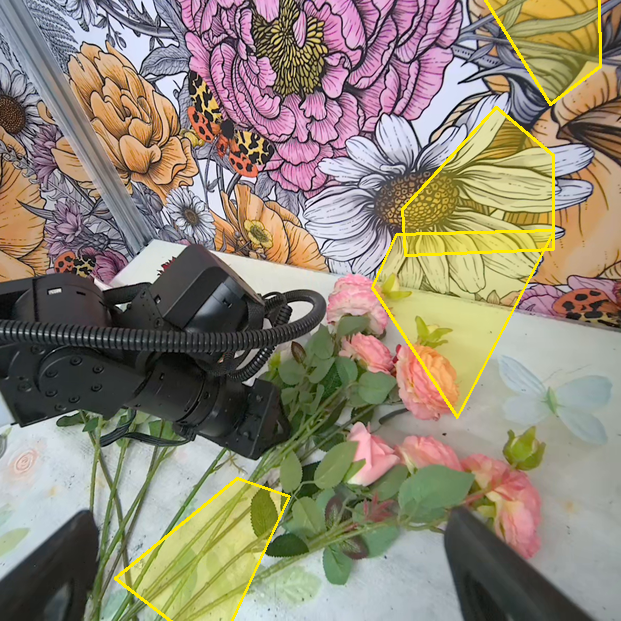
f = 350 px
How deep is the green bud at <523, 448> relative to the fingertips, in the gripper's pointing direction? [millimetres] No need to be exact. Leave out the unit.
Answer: 169
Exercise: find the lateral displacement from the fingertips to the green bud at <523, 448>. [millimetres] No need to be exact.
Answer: 223 to the right
